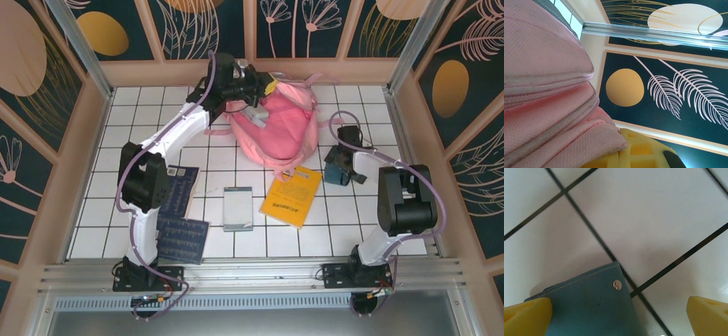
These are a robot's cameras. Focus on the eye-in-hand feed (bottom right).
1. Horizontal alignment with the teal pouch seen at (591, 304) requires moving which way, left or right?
Left
